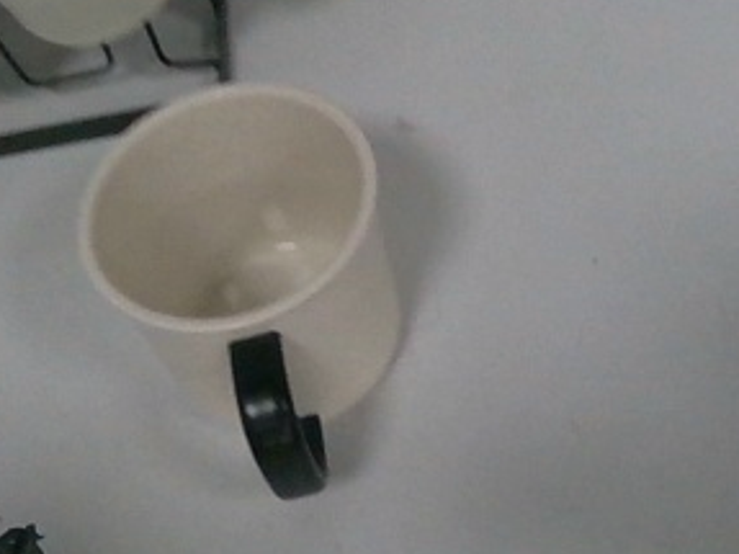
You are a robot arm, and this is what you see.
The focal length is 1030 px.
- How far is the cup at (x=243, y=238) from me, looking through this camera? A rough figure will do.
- 0.40 meters.
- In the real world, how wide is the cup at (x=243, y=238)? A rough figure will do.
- 0.12 meters.
